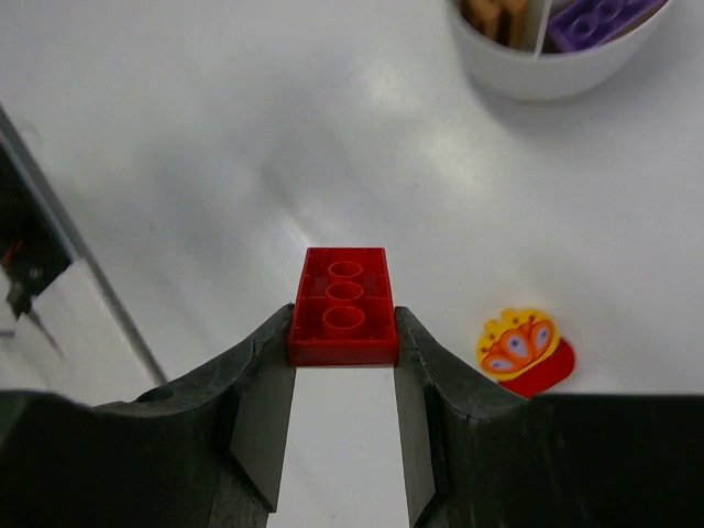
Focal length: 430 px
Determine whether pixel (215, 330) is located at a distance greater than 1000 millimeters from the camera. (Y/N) N
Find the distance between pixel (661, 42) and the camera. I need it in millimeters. 319 millimeters
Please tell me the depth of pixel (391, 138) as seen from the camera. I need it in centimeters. 38.0 centimeters
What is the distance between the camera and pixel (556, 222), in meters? 0.340 meters
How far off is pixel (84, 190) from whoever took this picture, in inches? 19.2 inches
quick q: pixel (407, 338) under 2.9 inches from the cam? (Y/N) N
